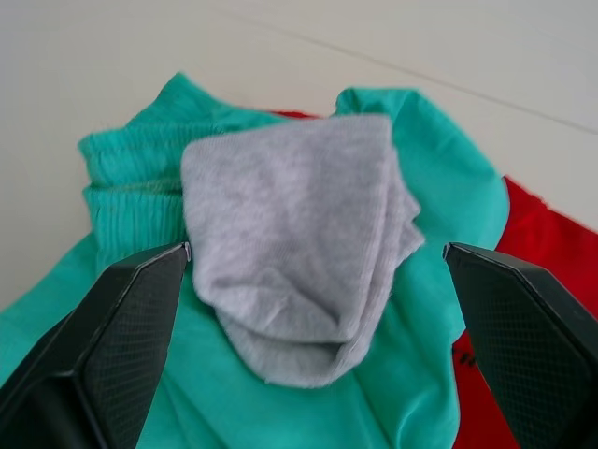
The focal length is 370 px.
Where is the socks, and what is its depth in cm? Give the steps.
Pixel: (299, 239)
Endpoints: (287, 122), (328, 384)
Span in the image = sqrt((328 - 287)^2 + (384 - 122)^2) = 265 px
Physical span ≈ 10.5 cm
Depth = focal length * physical span / span in the image = 370 * 10.5 / 265 = 14.7 cm
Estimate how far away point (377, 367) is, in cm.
13.9
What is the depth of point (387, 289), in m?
0.139
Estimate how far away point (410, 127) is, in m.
0.187
